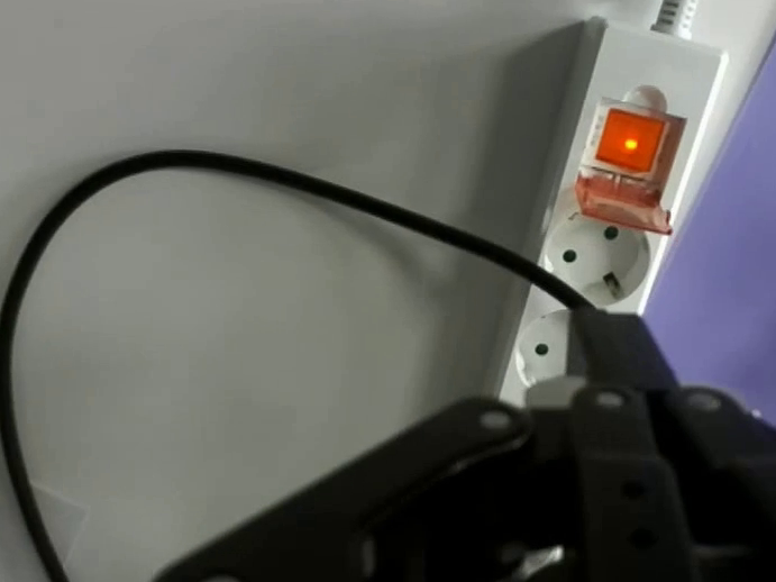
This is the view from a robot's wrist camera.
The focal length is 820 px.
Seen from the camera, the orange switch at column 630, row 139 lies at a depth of 30 centimeters.
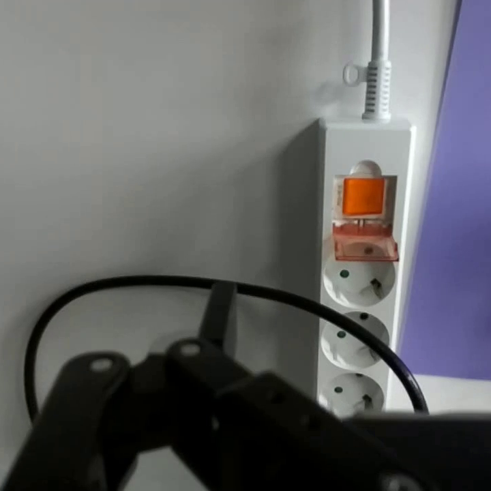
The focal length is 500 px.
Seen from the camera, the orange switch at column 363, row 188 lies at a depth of 27 centimeters.
